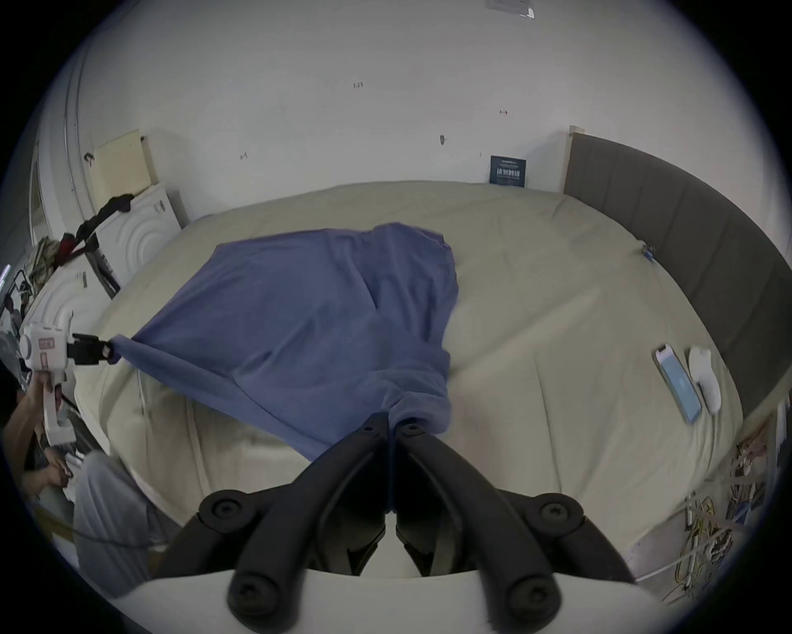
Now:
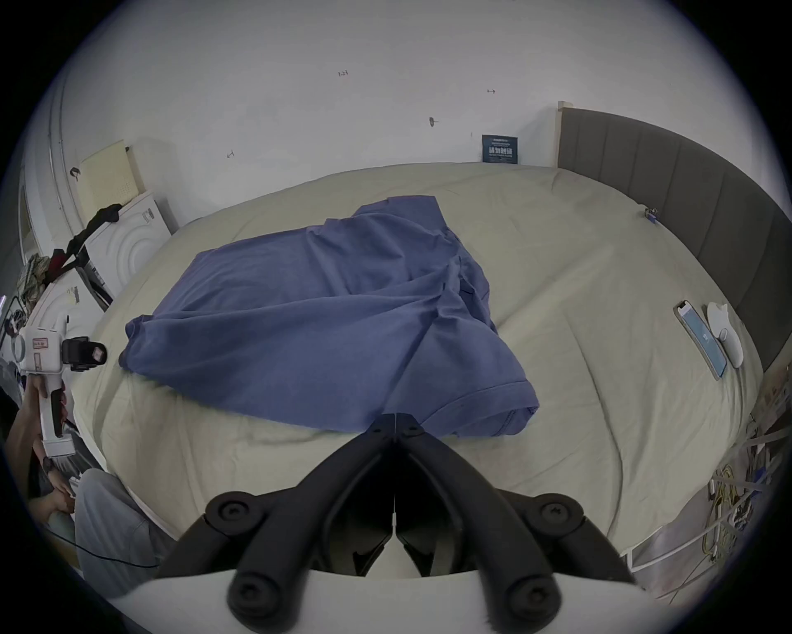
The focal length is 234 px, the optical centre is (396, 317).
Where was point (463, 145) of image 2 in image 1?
[471, 165]
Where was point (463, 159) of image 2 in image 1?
[471, 179]
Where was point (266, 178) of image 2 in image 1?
[278, 182]
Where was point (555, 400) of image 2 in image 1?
[508, 434]
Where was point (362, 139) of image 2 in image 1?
[374, 152]
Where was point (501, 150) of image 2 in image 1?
[509, 172]
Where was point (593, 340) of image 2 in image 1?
[557, 383]
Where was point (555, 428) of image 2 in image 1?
[504, 458]
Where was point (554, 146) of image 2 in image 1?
[562, 171]
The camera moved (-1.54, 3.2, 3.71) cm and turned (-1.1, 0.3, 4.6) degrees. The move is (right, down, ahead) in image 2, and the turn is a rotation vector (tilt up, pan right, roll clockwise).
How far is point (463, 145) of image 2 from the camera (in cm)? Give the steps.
In image 1: (471, 165)
Lens distortion: too large to triangulate
Depth by eye ~ 82.6 cm
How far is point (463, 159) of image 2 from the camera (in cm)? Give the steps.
In image 1: (471, 179)
Lens distortion: too large to triangulate
Depth by eye ~ 86.8 cm
